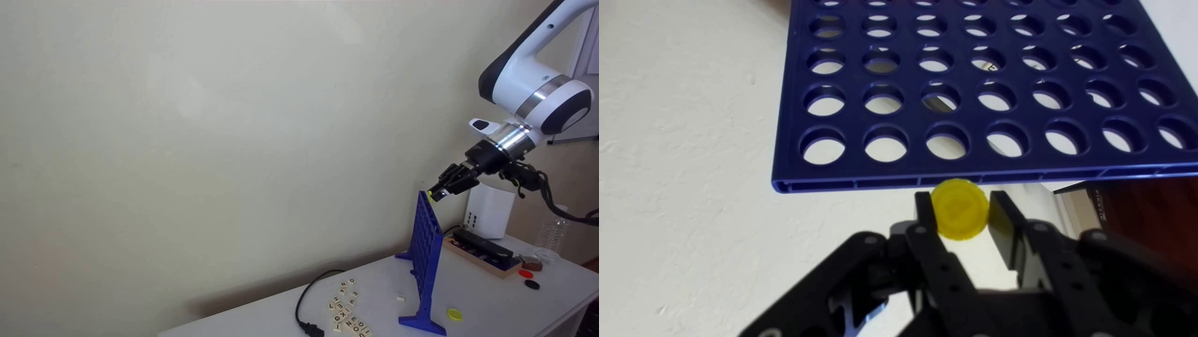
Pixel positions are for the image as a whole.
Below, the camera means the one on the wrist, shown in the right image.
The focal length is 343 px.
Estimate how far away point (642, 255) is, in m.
0.211
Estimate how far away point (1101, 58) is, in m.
0.221
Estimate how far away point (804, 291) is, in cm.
9.4
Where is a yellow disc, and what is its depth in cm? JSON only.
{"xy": [960, 211], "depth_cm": 16.0}
